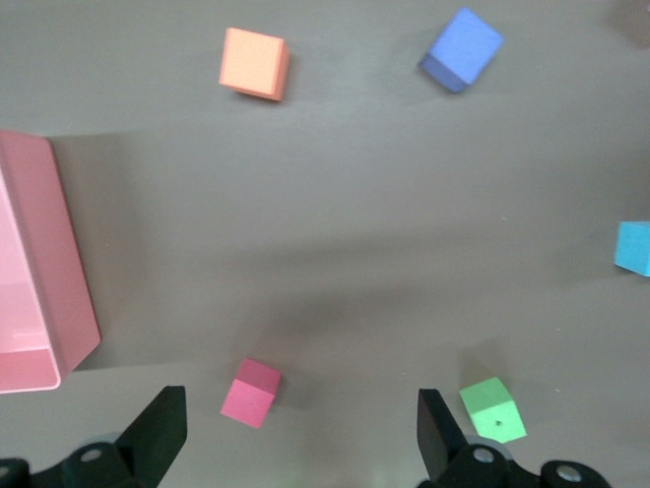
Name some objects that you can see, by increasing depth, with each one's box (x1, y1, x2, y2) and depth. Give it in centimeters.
light blue cube: [418, 7, 504, 93], 42.5 cm
orange cube: [219, 27, 289, 101], 43.2 cm
pink plastic bin: [0, 131, 100, 393], 46.7 cm
pink cube: [220, 358, 281, 428], 52.6 cm
green cube: [460, 377, 527, 443], 52.9 cm

